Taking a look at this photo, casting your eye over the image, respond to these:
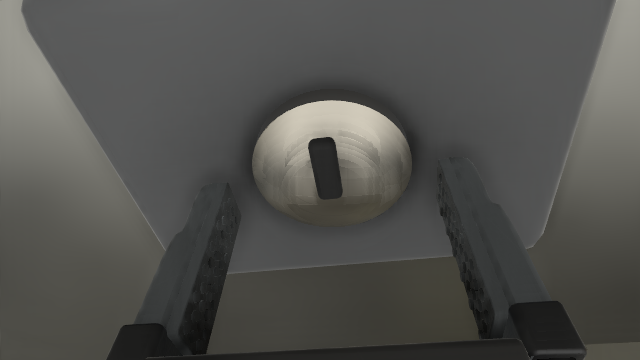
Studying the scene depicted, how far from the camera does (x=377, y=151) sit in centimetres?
12.0

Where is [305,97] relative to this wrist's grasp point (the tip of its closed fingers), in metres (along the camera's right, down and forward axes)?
(-0.009, -0.029, -0.009)

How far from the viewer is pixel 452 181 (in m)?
0.111

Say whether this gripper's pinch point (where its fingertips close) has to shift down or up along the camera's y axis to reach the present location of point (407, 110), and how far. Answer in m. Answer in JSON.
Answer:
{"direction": "up", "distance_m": 0.026}

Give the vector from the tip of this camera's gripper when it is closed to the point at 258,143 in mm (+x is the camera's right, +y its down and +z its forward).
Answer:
(-25, -15, -3)

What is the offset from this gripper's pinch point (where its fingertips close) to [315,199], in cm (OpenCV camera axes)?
(-0.6, 0.4, 0.1)

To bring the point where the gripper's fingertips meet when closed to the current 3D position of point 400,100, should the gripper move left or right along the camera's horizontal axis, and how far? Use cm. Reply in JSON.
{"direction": "right", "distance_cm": 2.2}

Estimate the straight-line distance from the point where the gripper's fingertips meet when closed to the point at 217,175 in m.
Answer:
0.047

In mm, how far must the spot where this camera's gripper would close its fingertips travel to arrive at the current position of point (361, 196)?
10

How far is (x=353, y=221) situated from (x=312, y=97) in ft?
0.158

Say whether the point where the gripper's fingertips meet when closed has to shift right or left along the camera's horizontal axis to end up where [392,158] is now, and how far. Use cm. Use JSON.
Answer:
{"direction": "right", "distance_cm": 1.9}

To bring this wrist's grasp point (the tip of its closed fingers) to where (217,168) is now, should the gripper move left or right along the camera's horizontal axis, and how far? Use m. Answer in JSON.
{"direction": "left", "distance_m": 0.043}

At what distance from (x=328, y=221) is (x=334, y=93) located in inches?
1.81

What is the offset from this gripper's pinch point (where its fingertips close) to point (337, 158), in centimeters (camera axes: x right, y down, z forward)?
(0.1, -0.9, -1.8)

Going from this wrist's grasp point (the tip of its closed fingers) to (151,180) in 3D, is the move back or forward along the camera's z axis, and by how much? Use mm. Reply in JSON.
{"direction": "forward", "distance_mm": 19}

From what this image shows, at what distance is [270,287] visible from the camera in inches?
12.06

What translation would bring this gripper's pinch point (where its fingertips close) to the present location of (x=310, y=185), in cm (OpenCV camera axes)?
(-0.8, -0.1, -0.3)

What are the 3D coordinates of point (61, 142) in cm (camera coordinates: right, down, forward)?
(-15.0, -2.2, 22.1)

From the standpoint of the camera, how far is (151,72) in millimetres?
121

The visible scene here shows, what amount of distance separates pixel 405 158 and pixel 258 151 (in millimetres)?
49
